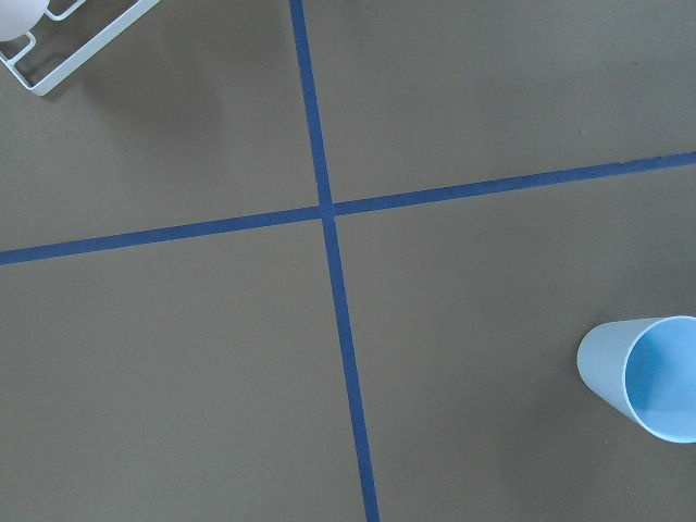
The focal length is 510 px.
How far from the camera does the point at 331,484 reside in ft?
1.262

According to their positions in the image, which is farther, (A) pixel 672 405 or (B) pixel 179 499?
(B) pixel 179 499

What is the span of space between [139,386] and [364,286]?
7.37 inches

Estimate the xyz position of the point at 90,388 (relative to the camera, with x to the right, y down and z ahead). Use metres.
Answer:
(-0.196, 0.095, 0.383)

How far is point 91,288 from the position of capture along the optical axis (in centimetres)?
38.5

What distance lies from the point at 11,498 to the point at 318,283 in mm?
284

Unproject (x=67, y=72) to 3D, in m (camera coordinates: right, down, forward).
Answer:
(-0.215, -0.147, 0.386)

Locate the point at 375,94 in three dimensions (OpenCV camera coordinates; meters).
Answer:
(0.021, -0.132, 0.393)

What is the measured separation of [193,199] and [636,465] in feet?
1.312

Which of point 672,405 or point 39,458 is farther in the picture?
point 39,458

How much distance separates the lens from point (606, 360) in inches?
13.35

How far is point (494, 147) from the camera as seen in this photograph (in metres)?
0.394

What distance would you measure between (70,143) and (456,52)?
1.006 ft

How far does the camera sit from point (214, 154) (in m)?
0.389

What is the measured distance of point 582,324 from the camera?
392 millimetres

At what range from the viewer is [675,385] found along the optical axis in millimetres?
363

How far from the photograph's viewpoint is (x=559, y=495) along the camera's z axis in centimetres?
38.8

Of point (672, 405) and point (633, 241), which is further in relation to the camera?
point (633, 241)

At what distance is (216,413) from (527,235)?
10.84 inches

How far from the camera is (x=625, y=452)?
0.391 meters

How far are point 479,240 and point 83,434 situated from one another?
1.103ft
